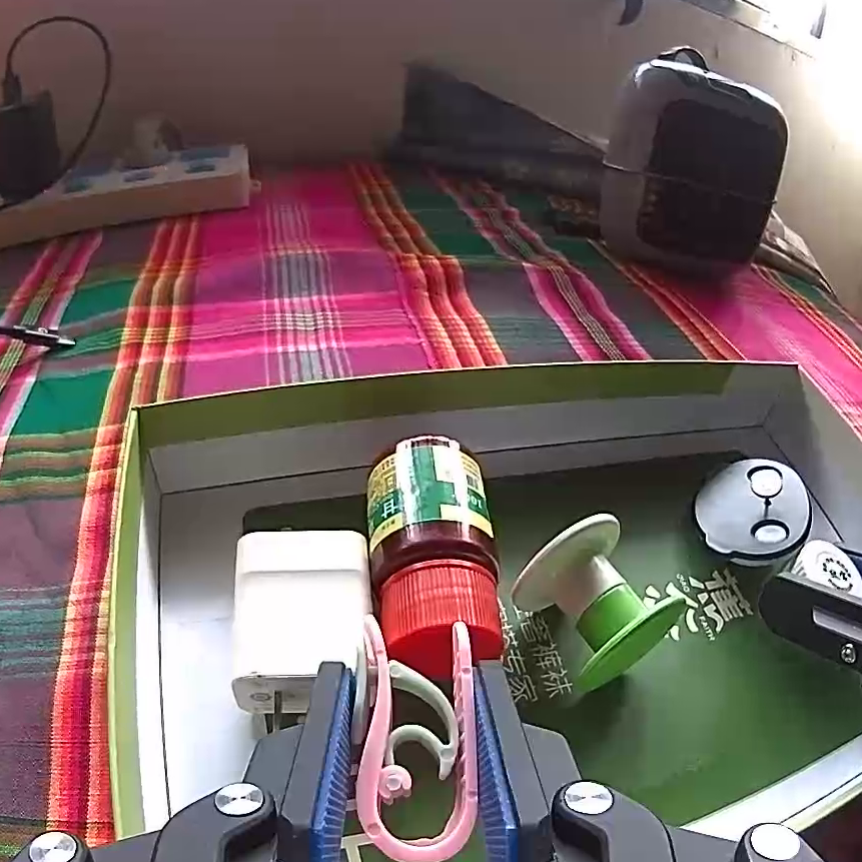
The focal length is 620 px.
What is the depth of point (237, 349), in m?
0.237
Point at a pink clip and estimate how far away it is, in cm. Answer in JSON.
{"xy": [374, 784], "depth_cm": 11.0}
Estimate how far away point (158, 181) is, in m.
0.319
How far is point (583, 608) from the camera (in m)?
0.143
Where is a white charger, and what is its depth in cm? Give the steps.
Pixel: (302, 585)
Opposite edges: (232, 622), (360, 622)
Size in pixels = 360 - 232 = 128 px
Actual size: about 2.9 cm
Distance from the camera = focal length * actual size / size in pixels = 620 * 2.9 / 128 = 14.0 cm
